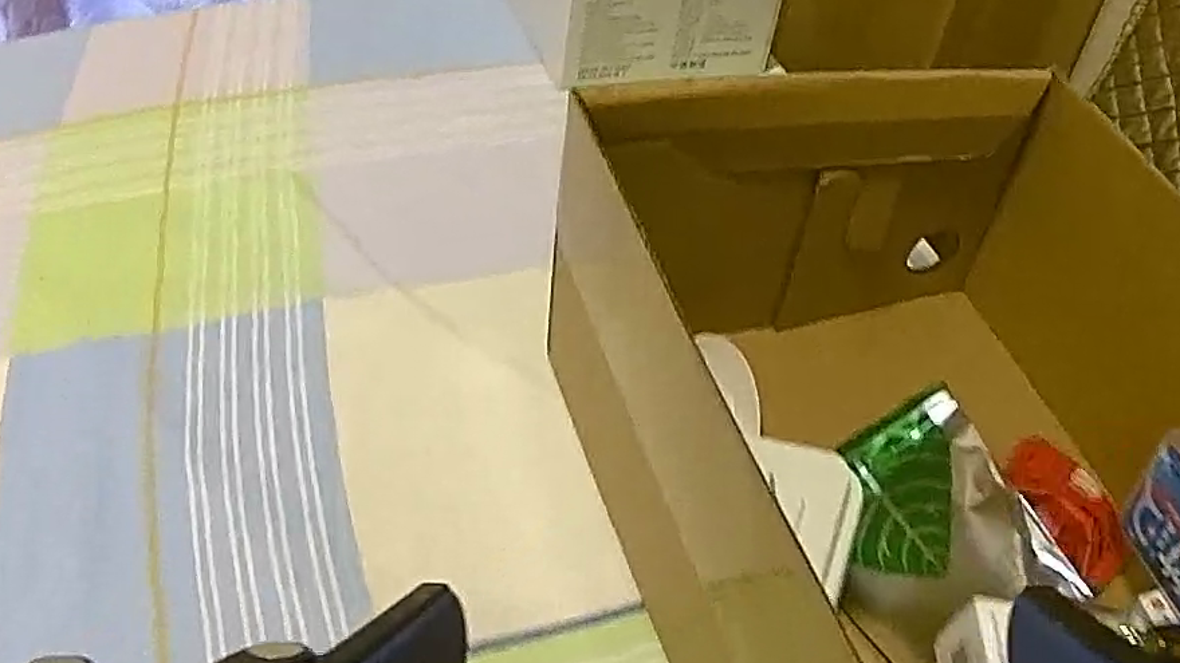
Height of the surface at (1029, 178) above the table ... 3.3 inches
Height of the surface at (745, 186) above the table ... 3.3 inches
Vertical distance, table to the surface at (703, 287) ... 1.3 inches
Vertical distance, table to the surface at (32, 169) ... 0.0 inches
